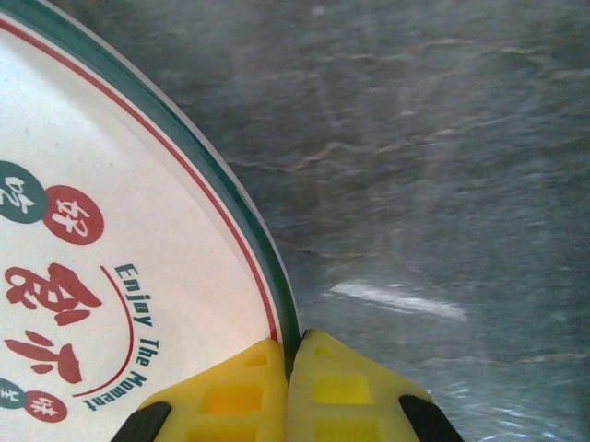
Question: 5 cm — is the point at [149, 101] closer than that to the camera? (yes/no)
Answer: no

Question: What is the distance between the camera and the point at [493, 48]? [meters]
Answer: 0.071 m

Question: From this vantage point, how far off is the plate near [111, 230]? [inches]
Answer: 3.6 in

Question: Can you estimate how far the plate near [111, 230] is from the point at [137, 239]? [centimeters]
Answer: 0.7 cm

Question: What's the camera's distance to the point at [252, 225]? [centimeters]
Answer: 8.6 cm

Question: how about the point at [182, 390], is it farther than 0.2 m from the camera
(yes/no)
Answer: no

